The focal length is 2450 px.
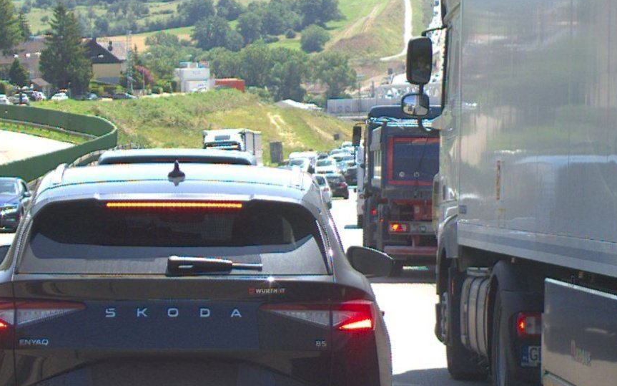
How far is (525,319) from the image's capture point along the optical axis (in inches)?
618

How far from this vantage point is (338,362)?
11.2 m

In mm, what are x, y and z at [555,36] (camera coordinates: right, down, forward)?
(1428, -898, 14200)

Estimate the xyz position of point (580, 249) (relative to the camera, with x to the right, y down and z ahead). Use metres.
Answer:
(1.43, 0.30, 12.93)

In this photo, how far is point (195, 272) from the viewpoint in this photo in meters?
9.54

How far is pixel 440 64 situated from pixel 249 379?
1101cm

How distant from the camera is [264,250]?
9527 mm

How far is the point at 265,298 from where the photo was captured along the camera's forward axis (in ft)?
30.9

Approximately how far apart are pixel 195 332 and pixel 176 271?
0.25m

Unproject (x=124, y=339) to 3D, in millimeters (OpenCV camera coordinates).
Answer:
(-702, 556, 9317)

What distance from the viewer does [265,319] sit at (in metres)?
9.36

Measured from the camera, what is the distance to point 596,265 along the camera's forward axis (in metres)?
12.2

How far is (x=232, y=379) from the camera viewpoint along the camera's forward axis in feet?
30.7

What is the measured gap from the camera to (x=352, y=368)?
31.0 ft
